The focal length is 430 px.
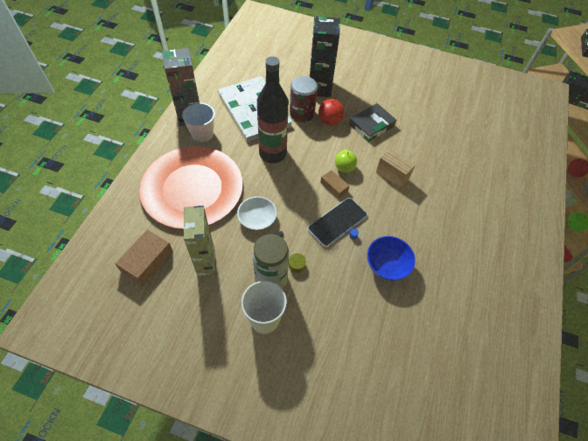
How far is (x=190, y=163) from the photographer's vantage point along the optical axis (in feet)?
3.79

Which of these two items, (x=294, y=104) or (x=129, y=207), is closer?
(x=129, y=207)

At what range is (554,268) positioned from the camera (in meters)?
1.04

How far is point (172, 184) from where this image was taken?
1.12m

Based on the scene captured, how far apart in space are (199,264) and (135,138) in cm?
152.5

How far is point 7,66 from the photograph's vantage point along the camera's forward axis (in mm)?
2225

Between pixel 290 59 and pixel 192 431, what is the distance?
132.4cm

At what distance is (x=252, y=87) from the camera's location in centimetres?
129.0

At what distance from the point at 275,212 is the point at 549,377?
2.292ft

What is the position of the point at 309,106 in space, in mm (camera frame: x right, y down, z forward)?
(42, -316, 1203)

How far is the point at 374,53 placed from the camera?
4.692 feet

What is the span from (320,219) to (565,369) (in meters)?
1.34

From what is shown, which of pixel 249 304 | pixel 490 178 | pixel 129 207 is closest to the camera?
pixel 249 304

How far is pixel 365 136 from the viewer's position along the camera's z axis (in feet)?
4.01

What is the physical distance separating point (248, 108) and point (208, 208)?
1.118ft

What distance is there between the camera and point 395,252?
1.03 metres

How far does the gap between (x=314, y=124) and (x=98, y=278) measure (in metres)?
0.70

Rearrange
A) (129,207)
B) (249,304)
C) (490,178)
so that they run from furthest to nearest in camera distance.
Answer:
(490,178), (129,207), (249,304)

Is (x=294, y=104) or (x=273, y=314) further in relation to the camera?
(x=294, y=104)

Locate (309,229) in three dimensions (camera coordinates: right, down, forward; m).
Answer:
(0.037, 0.022, 1.061)

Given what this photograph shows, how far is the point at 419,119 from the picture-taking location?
1282 millimetres

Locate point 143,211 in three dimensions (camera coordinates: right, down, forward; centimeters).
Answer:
(-37.0, -2.3, 108.0)
